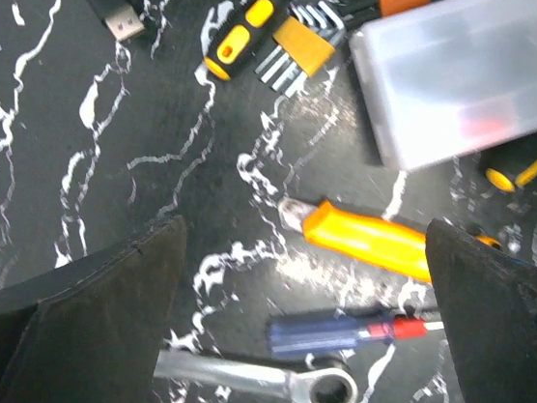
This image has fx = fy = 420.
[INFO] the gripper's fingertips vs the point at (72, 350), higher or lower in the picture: Higher.
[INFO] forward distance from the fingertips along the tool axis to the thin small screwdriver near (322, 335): 1 cm.
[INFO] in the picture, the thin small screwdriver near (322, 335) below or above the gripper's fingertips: Below.
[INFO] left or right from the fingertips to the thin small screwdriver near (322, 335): Right.
